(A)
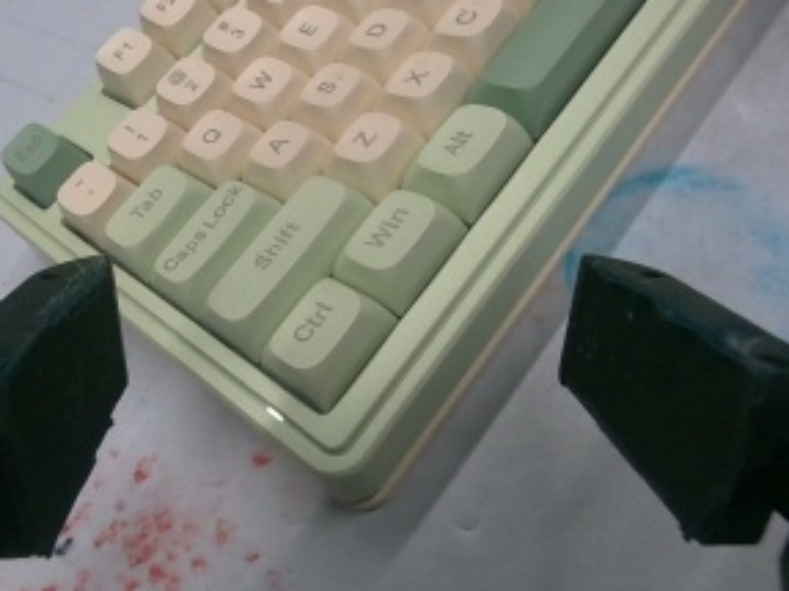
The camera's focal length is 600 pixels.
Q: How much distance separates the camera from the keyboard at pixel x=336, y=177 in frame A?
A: approx. 12.9 cm
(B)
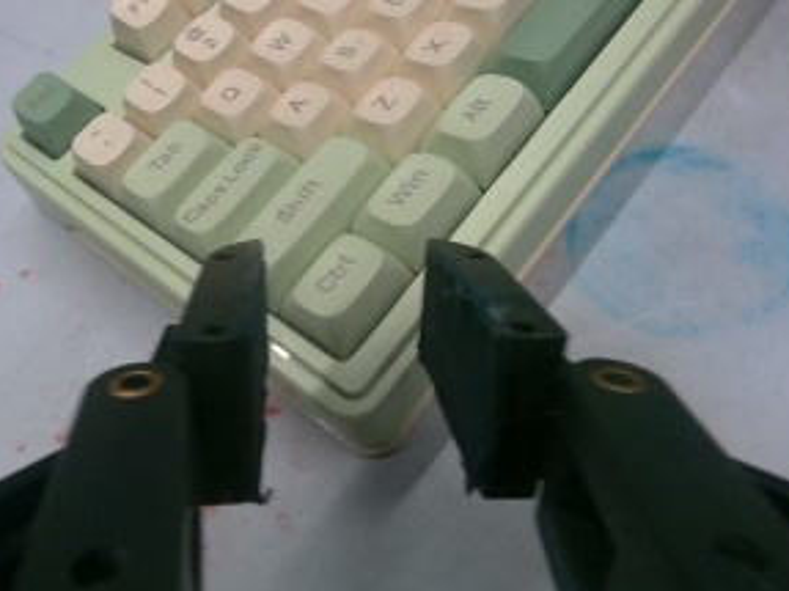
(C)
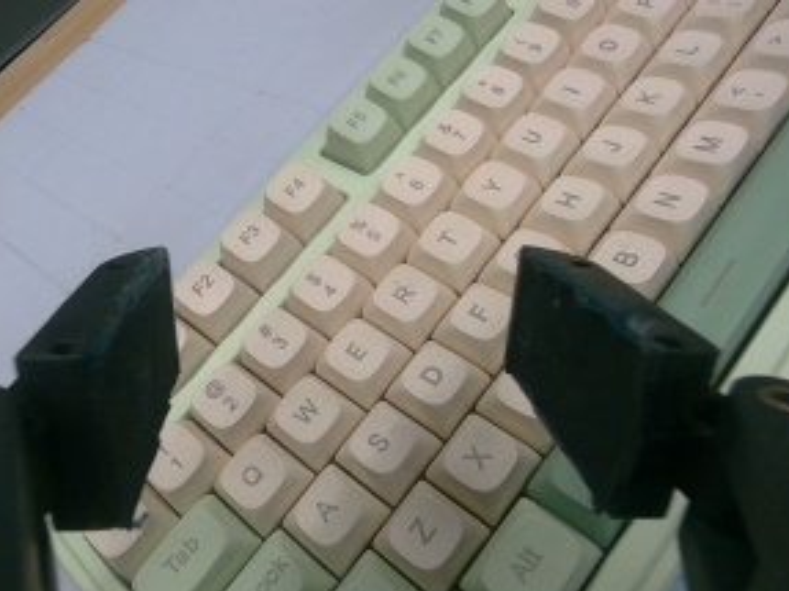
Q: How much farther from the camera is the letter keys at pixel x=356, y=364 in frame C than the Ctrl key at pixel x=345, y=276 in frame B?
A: 2.7 cm
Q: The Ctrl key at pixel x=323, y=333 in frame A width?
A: approx. 2.2 cm
